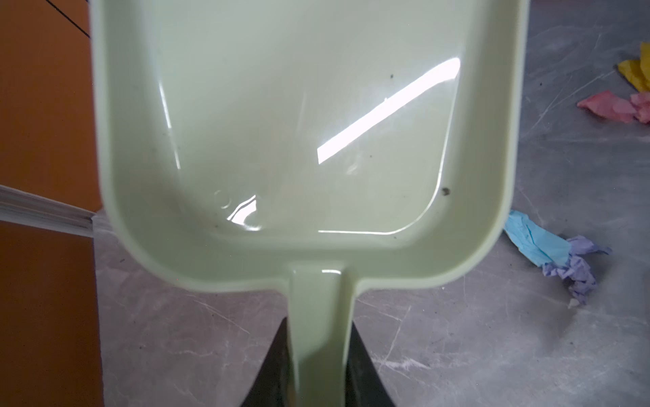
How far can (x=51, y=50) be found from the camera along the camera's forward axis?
1.129 feet

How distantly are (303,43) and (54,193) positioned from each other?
0.697 m

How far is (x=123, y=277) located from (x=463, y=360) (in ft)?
1.902

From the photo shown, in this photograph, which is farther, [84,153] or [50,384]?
[84,153]

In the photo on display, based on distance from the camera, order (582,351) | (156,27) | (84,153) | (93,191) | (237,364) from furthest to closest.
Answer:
(93,191) > (84,153) > (237,364) > (582,351) > (156,27)

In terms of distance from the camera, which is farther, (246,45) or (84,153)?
(84,153)

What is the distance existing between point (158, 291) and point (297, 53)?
483 mm

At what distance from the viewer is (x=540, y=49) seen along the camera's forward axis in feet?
1.167

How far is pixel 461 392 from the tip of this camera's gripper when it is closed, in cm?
27.1

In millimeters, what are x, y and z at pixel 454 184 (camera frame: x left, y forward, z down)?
(-51, 85, -5)

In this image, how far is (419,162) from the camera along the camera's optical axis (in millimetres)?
86

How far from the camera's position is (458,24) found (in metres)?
0.076

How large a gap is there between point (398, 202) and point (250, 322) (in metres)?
0.337

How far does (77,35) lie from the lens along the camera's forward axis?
1.142 ft

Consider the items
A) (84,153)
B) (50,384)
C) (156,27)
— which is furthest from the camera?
(84,153)

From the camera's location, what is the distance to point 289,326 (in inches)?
2.72

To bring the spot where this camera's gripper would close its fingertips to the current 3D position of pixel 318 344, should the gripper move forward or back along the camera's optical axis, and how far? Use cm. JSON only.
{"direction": "back", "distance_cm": 2.5}

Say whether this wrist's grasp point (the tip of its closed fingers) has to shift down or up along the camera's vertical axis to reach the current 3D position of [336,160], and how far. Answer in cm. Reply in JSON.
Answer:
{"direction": "up", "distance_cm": 6.4}

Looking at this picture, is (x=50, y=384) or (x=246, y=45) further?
(x=50, y=384)

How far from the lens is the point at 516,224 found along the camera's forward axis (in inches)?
10.83

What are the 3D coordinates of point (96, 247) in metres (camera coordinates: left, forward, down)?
(0.481, 0.497, 0.099)

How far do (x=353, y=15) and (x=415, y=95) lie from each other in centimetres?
3.2

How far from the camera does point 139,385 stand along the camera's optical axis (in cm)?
36.4

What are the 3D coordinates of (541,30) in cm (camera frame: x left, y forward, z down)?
(-36.2, 36.6, -25.4)

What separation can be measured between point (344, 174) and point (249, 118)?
0.126 ft

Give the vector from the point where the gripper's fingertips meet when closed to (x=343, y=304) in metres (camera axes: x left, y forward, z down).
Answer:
(-0.009, -0.025, -0.021)

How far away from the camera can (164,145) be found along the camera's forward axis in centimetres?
7.7
